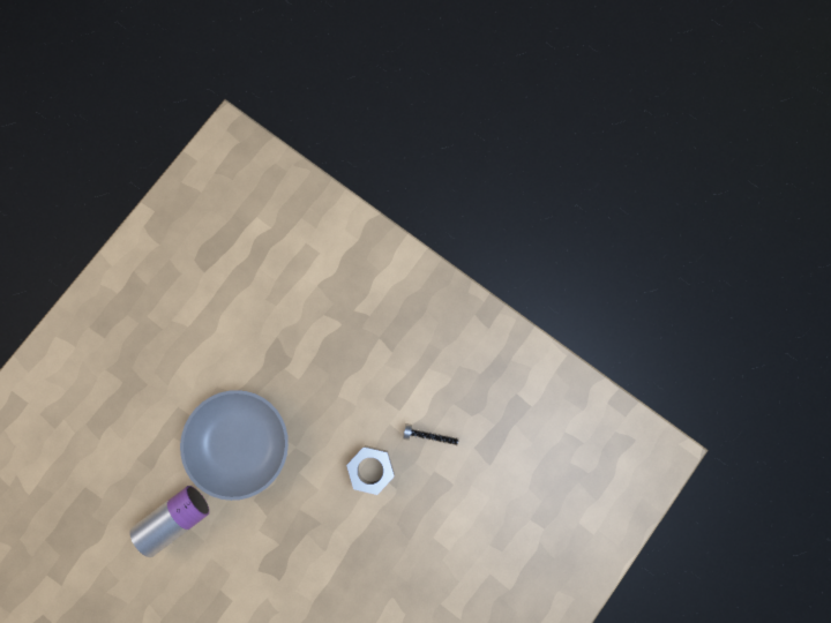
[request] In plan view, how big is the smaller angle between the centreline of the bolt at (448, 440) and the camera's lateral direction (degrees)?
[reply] 11°
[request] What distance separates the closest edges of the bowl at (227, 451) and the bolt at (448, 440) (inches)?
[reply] 4.2 inches
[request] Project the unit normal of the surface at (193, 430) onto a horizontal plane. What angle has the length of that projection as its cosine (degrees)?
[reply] 42°
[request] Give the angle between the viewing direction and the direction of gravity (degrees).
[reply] 8°
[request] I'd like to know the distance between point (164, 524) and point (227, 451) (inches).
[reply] 3.2 inches
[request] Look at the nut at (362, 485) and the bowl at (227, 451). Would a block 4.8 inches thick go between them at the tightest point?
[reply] nope
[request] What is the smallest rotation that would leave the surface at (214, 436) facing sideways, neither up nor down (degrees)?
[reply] 86°
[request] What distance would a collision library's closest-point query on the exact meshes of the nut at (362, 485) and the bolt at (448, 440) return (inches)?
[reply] 0.7 inches
